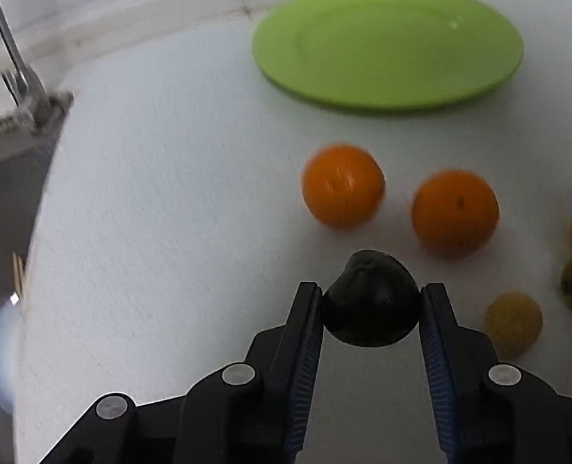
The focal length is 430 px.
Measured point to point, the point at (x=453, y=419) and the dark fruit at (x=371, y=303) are 42 millimetres apart.
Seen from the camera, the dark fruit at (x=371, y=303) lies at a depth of 107 millimetres.
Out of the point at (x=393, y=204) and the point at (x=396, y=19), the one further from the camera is the point at (x=396, y=19).
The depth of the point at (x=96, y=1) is 367 millimetres.
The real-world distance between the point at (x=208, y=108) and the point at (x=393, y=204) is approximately 159 millimetres.
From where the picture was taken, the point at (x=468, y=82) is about 256 millimetres away.
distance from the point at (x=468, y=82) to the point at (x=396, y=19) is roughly 127 millimetres
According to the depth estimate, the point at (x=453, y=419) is 69 millimetres from the camera.
